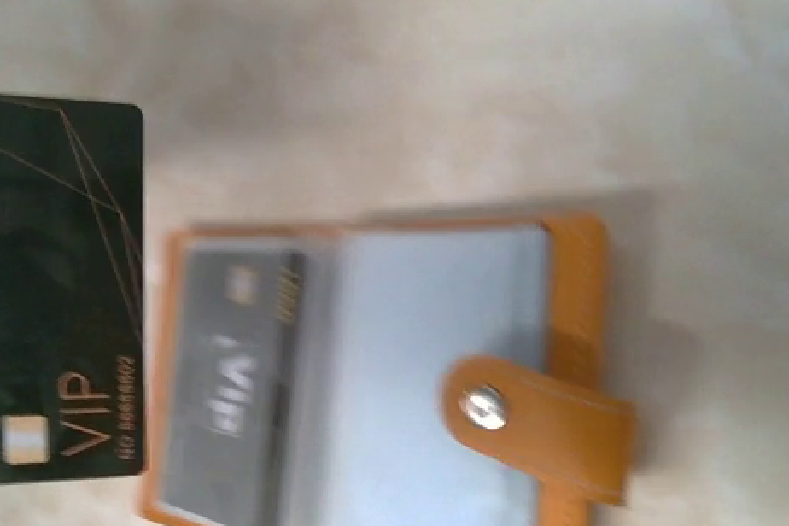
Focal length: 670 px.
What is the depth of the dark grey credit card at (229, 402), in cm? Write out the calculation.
Actual span ≈ 8.8 cm
Opposite edges: (216, 523), (247, 246)
Span in pixels = sqrt((247 - 216)^2 + (523 - 246)^2) = 279 px
Distance from the camera = focal length * actual span / span in pixels = 670 * 8.8 / 279 = 21.1 cm
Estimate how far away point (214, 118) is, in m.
0.246
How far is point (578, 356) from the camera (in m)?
0.146
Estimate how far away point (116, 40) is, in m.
0.288
